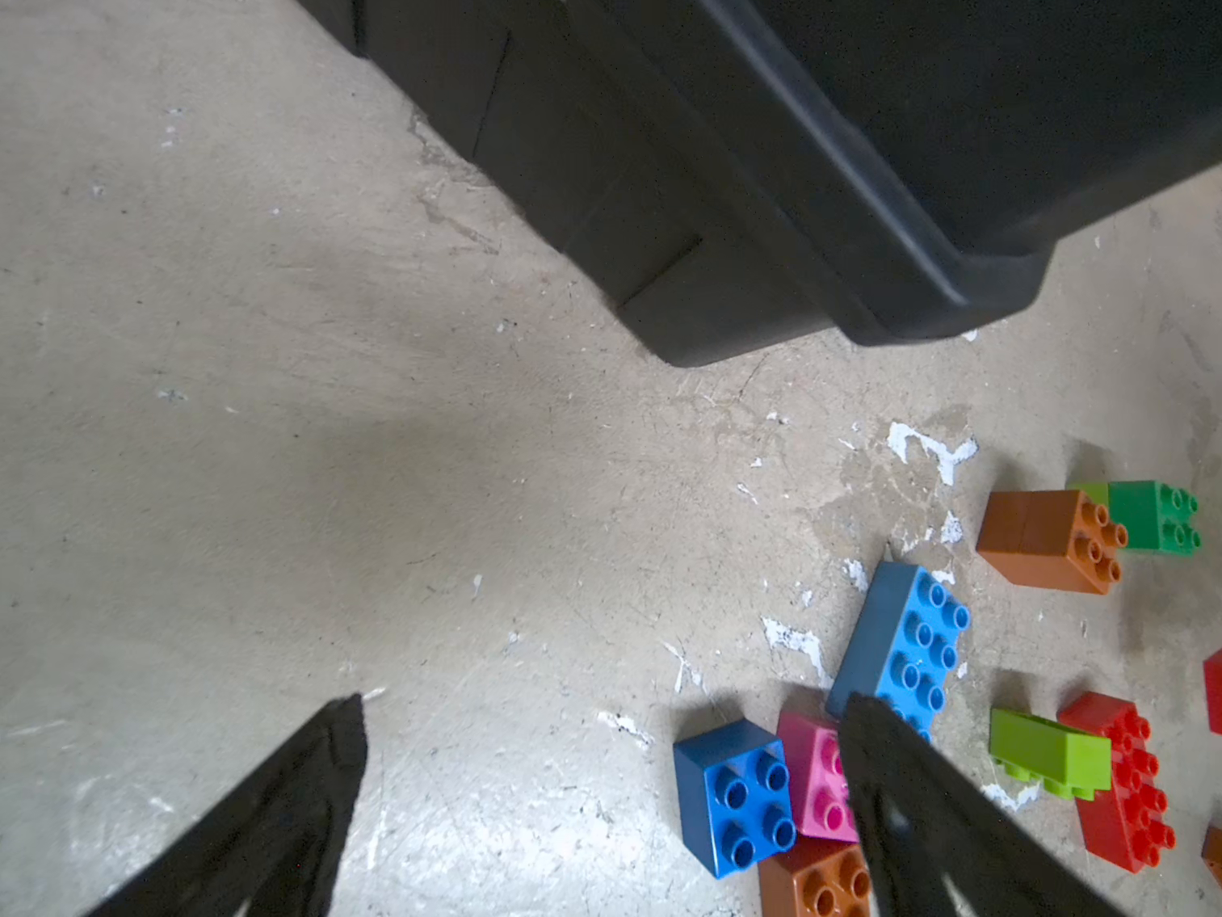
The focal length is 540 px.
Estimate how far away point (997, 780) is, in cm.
24.9
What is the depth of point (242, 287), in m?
0.152
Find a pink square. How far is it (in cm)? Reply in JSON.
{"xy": [812, 753], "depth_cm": 18.6}
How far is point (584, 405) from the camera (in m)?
0.189
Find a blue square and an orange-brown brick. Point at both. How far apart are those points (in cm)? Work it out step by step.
Blue square: pixel (731, 770), depth ~ 17.3 cm
Orange-brown brick: pixel (1048, 538), depth ~ 23.7 cm
Difference in the image plane ~ 16.3 cm
Depth difference = 23.7 - 17.3 = 6.4 cm
Total distance = sqrt(difference in the image plane**2 + depth difference**2) = sqrt(16.3**2 + 6.4**2) = 17.5 cm
